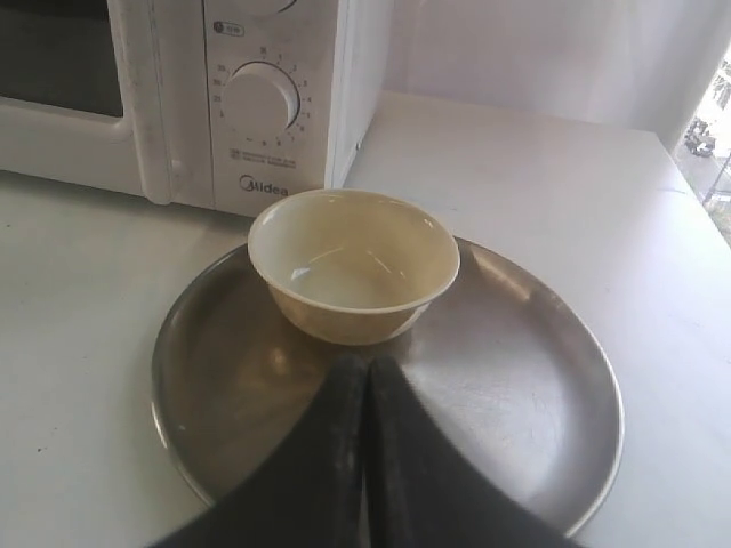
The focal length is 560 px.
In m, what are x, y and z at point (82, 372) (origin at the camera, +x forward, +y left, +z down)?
(0.320, 0.158, 0.068)

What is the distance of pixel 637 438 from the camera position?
32.5 cm

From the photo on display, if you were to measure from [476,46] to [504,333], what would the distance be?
0.507 metres

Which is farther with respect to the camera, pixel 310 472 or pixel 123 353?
pixel 123 353

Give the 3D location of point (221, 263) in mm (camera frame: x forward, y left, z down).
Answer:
(387, 98, 7)

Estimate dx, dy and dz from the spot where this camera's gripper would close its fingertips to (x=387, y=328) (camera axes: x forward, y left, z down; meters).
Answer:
(0.213, -0.015, 0.013)

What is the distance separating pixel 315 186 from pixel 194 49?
122mm

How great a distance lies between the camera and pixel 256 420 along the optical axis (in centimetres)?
29.8

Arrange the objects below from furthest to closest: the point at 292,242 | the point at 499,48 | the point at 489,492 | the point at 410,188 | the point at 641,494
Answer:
1. the point at 499,48
2. the point at 410,188
3. the point at 292,242
4. the point at 641,494
5. the point at 489,492

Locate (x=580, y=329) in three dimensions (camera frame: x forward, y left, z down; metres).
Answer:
(0.377, -0.144, 0.051)

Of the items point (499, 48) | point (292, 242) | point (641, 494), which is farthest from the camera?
point (499, 48)

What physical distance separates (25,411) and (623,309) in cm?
39.5

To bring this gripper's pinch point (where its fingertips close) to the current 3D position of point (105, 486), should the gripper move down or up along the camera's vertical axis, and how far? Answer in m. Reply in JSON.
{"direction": "down", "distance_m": 0.078}

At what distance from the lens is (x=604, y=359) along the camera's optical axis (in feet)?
1.176

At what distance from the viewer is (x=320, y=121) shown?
0.382 m

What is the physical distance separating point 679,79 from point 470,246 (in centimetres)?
49.9

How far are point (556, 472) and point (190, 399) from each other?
0.196m

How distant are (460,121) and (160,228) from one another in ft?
1.410

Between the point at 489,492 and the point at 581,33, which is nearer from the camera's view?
the point at 489,492

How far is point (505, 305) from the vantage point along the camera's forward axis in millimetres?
399

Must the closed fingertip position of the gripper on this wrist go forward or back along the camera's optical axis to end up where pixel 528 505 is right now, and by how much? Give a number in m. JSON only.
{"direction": "forward", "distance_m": 0.154}

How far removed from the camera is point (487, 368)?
34.9 cm

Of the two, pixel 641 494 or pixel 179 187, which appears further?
pixel 179 187

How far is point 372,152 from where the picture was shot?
0.620 m

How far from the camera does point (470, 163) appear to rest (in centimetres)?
62.3

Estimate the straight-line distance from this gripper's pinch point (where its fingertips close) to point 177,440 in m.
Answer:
0.193

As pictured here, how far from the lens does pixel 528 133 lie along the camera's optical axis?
0.722 m
